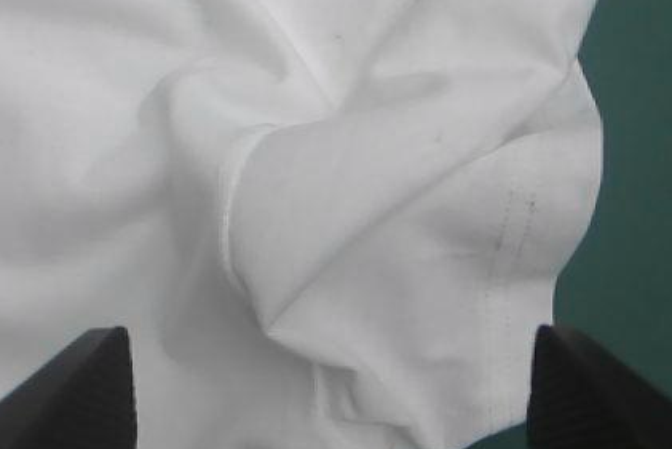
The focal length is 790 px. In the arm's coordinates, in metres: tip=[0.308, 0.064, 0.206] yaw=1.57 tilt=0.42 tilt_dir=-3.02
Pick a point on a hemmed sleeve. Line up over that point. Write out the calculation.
Hemmed sleeve: pixel (406, 227)
Going straight down, the gripper lands at: (338, 309)
Error right in the image ≈ 0.018 m
Error up in the image ≈ 0.023 m
Image right, in the arm's axes = (cos(yaw), sin(yaw)) = (cos(1.57), sin(1.57)) = (0.001, 1.000)
Image up, in the arm's axes = (-sin(yaw), cos(yaw)) = (-1.000, 0.001)
Move = error right × image right + error up × image up = 0.018 × (0.001, 1.000) + 0.023 × (-1.000, 0.001) = (-0.023, 0.018) m
New position = tip + move = (0.308, 0.064) + (-0.023, 0.018) = (0.285, 0.082) m
Length of the move = √((-0.023)² + 0.018²) = 0.029 m
Lined up before the move (within 0.02 m)? 0.029 ≥ 0.02, so no
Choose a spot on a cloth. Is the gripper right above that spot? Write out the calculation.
Cloth: pixel (232, 93)
Going straight down, the gripper lands at: (338, 309)
Error right in the image ≈ -0.035 m
Error up in the image ≈ 0.063 m
Image right, in the arm's axes = (cos(yaw), sin(yaw)) = (cos(1.57), sin(1.57)) = (0.001, 1.000)
Image up, in the arm's axes = (-sin(yaw), cos(yaw)) = (-1.000, 0.001)
Move = error right × image right + error up × image up = -0.035 × (0.001, 1.000) + 0.063 × (-1.000, 0.001) = (-0.063, -0.035) m
New position = tip + move = (0.308, 0.064) + (-0.063, -0.035) = (0.245, 0.029) m
Length of the move = √((-0.063)² + (-0.035)²) = 0.072 m
Lined up (within 0.02 m)? 0.072 ≥ 0.02, so no
